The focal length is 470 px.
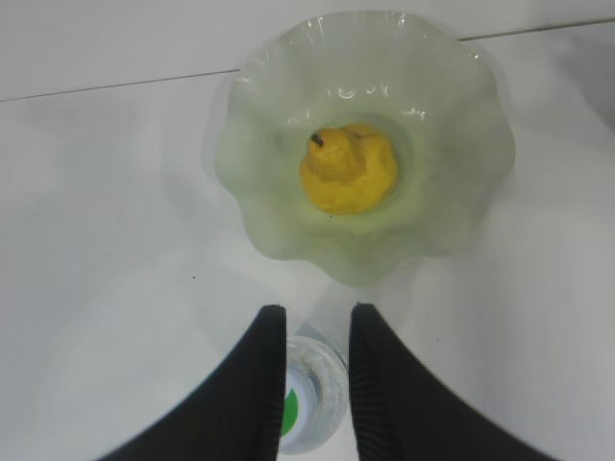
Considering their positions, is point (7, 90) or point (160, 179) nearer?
point (160, 179)

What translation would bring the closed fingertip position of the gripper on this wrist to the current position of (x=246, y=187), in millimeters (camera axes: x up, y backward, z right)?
(52, -236, -49)

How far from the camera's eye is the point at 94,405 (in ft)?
1.218

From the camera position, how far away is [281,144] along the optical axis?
15.93 inches

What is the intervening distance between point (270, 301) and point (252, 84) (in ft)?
0.571

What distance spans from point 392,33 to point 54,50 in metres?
0.333

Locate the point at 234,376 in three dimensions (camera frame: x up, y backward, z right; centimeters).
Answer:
(-2.9, -8.4, -1.3)

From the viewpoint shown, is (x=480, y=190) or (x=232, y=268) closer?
(x=480, y=190)

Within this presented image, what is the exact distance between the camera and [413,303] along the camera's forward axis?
14.35 inches

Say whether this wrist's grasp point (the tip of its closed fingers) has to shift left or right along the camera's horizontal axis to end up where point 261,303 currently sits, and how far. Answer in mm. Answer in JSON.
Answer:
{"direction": "left", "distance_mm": 39}

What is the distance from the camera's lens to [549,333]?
0.347m

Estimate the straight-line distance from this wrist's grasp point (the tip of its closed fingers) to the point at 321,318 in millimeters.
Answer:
254

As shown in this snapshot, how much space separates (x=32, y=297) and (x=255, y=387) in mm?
395

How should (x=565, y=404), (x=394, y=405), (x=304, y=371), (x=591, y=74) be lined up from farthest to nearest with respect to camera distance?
(x=591, y=74) > (x=565, y=404) > (x=304, y=371) > (x=394, y=405)

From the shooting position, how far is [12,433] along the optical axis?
0.372 meters

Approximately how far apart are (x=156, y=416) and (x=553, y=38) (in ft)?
1.479

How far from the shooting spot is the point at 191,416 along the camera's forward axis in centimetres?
7.2

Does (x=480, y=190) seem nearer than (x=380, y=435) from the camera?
No

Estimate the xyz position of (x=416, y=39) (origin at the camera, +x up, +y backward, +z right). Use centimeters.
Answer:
(14.0, -37.9, 8.6)

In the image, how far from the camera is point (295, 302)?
375mm

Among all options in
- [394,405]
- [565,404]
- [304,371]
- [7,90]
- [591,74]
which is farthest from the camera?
[7,90]

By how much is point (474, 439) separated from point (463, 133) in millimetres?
331

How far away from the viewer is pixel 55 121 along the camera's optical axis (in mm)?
449

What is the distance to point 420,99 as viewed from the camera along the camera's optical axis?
39.6 cm

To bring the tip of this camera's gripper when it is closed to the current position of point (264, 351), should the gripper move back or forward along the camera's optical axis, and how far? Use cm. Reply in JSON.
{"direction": "back", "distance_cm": 2.8}

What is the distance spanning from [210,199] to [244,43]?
0.156 m

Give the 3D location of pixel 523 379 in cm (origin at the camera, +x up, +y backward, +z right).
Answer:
(-11.8, -34.1, 15.4)
